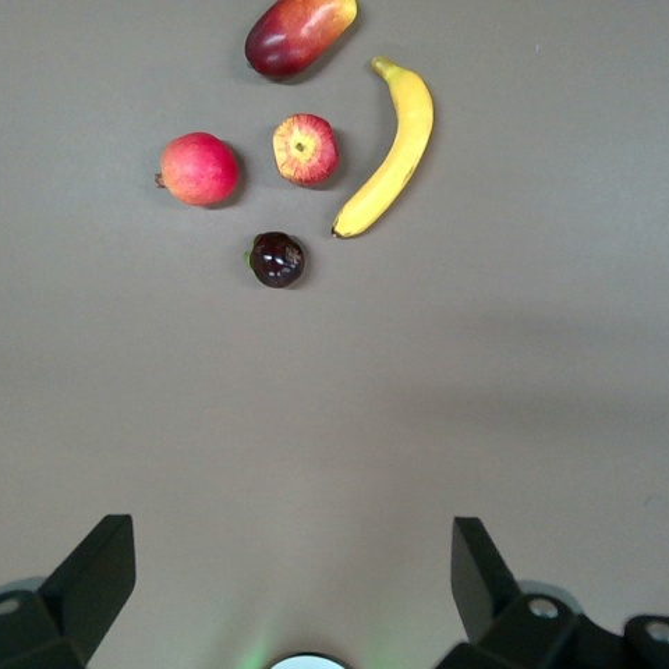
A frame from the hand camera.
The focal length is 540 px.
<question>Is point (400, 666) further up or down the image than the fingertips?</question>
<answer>In the image, point (400, 666) appears further down.</answer>
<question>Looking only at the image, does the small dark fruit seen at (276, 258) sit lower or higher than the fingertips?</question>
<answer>The small dark fruit seen at (276, 258) is higher in the image.</answer>
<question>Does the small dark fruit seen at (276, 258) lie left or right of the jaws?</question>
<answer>Left, I think.</answer>
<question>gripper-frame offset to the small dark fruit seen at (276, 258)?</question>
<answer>The gripper should go 4.4 cm to the left, 11.3 cm up and 42.5 cm forward.</answer>
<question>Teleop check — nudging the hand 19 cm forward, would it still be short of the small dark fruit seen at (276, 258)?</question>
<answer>yes</answer>
